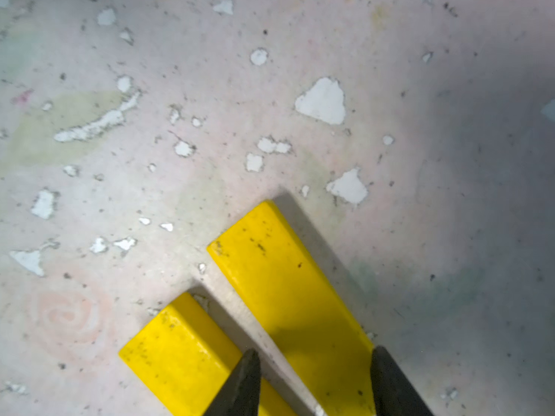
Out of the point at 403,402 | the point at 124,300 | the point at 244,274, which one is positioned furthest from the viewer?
the point at 124,300

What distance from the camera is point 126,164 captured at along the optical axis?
0.389ft

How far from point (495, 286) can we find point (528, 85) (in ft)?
0.27

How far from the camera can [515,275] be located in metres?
0.10

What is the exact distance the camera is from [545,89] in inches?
3.78

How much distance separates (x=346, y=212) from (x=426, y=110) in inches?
2.12

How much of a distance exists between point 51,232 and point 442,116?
6.98 inches

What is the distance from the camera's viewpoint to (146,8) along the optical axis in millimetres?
115

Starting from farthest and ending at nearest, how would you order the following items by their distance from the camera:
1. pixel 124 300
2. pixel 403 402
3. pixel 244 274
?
1. pixel 124 300
2. pixel 244 274
3. pixel 403 402

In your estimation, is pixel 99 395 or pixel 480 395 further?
pixel 99 395

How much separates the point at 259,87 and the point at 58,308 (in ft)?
0.42

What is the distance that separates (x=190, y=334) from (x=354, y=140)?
10.0 centimetres

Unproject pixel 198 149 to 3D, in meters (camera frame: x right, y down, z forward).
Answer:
(-0.033, -0.023, 0.115)

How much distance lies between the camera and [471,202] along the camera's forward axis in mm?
101

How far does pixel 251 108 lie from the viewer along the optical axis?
11.1 centimetres

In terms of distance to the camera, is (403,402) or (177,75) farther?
(177,75)

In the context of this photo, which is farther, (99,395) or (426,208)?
(99,395)

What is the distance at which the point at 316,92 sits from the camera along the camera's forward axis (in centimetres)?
10.8

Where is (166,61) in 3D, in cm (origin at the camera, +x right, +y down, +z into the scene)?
(-4.6, -5.8, 11.5)

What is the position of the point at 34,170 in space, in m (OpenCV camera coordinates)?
(-0.103, -0.015, 0.123)

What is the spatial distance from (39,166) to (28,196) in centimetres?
1.3

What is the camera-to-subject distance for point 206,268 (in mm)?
116

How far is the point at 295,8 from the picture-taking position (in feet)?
0.35
